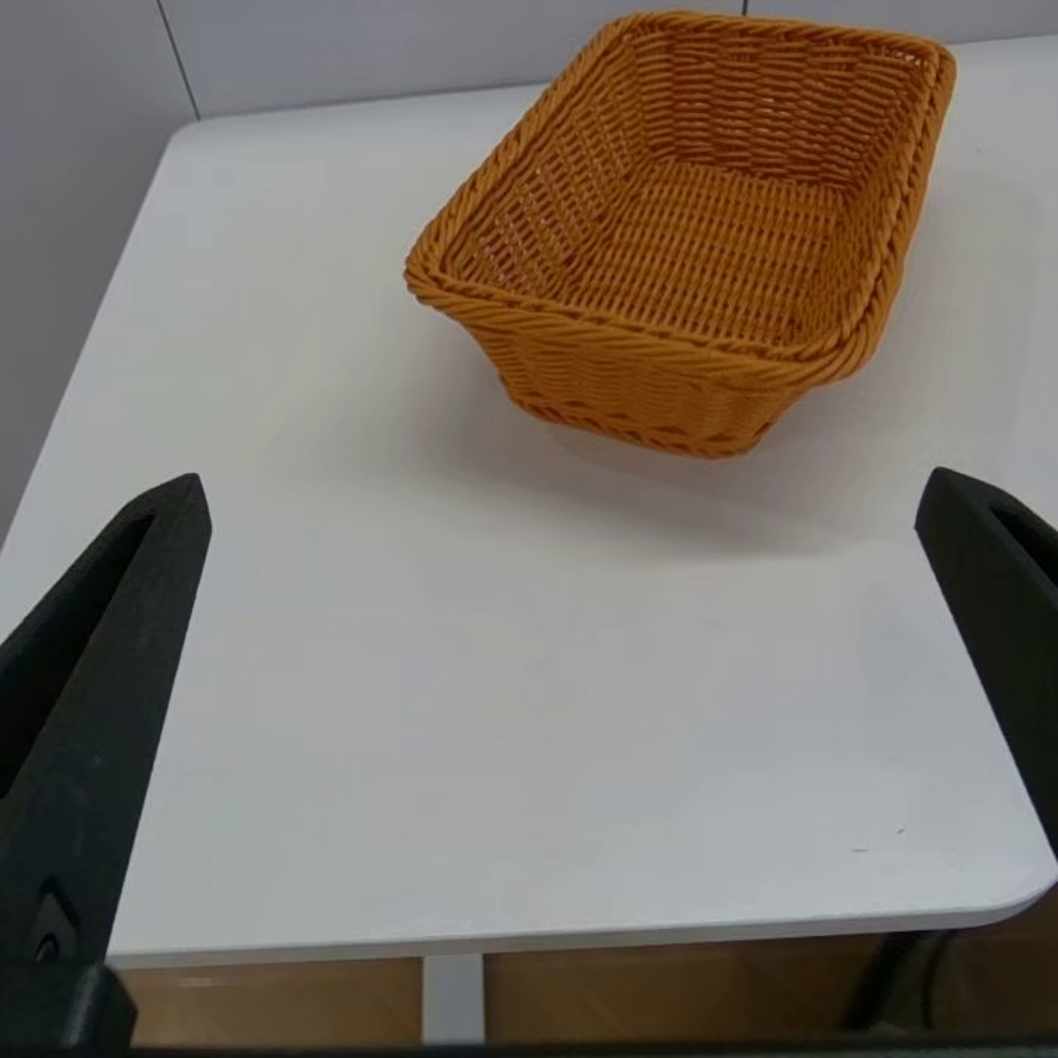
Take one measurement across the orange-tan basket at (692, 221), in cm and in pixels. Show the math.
Real span ≈ 19.7 cm
Edge pixels: (481, 166), (902, 273)
Apparent span = √((902 − 481)² + (273 − 166)²) = 434 px
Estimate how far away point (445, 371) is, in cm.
48.6
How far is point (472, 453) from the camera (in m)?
0.449
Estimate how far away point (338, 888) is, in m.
0.326
